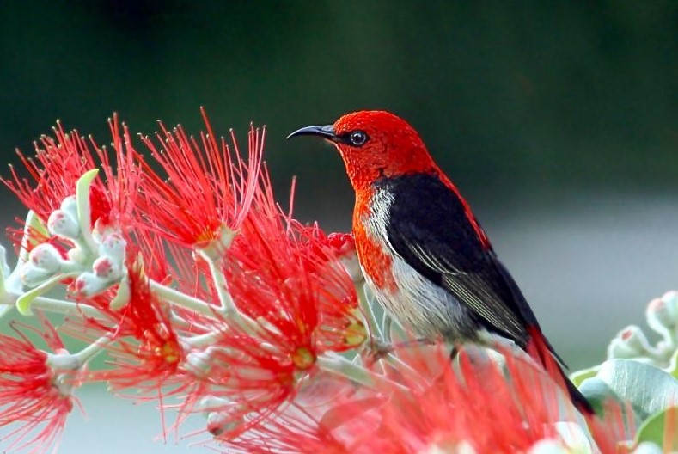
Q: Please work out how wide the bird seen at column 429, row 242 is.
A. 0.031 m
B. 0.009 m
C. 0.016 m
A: A.
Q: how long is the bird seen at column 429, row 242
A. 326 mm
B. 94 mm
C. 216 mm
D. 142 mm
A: B.
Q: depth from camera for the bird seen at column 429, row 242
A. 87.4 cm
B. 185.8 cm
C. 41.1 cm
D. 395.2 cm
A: C.
